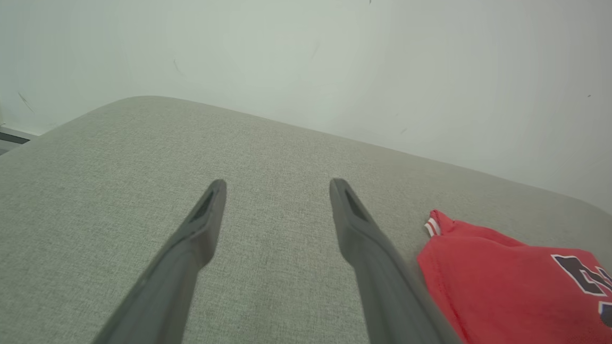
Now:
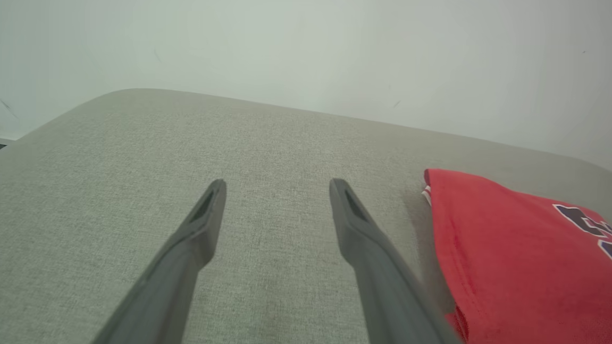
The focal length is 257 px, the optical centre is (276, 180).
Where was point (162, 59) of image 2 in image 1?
[181, 69]
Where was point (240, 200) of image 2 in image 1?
[249, 218]
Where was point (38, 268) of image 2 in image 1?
[53, 270]
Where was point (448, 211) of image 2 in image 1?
[449, 246]
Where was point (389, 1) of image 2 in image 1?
[404, 34]
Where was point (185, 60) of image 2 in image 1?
[202, 72]
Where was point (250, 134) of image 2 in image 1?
[262, 153]
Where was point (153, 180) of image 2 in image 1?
[168, 191]
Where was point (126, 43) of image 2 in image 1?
[148, 51]
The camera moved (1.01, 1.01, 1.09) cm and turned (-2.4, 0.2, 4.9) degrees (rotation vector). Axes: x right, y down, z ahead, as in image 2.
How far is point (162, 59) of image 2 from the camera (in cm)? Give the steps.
Same point in image 1: (181, 69)
Lens distortion: small
Corrected for the turn = (181, 69) rotated by (2.4, -0.2, -4.9) degrees = (168, 65)
Shift in x = 168 - 162 = 6 px, too small to triangulate
Depth by eye ~ 59.0 cm
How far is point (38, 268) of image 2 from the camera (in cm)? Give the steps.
Same point in image 1: (53, 270)
Lens distortion: too large to triangulate
Depth by eye ~ 17.4 cm
